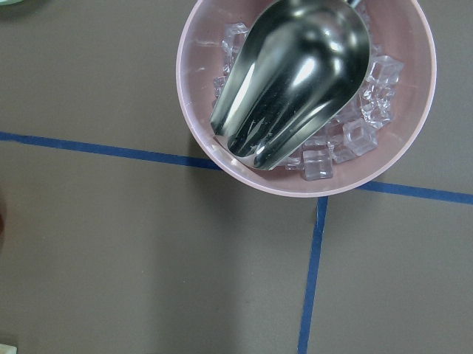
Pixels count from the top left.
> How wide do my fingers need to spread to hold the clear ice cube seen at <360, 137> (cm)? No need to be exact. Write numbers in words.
Three centimetres
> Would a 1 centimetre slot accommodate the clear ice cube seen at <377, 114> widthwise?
No
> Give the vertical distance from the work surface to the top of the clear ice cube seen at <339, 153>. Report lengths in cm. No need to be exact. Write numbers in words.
Five centimetres
